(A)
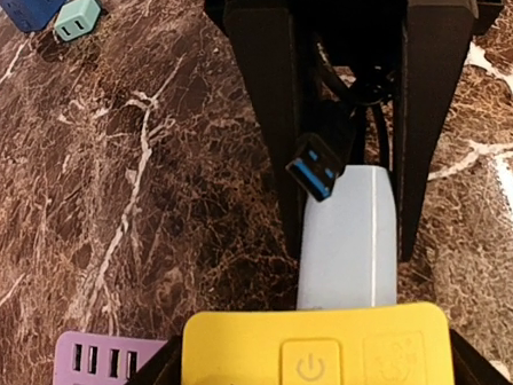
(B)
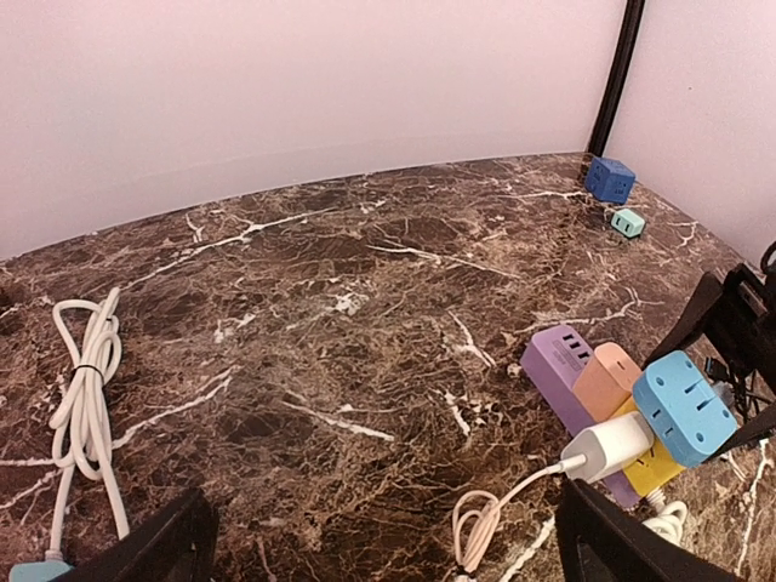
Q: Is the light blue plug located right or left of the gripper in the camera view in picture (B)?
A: Right
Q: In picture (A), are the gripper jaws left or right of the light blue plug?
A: Right
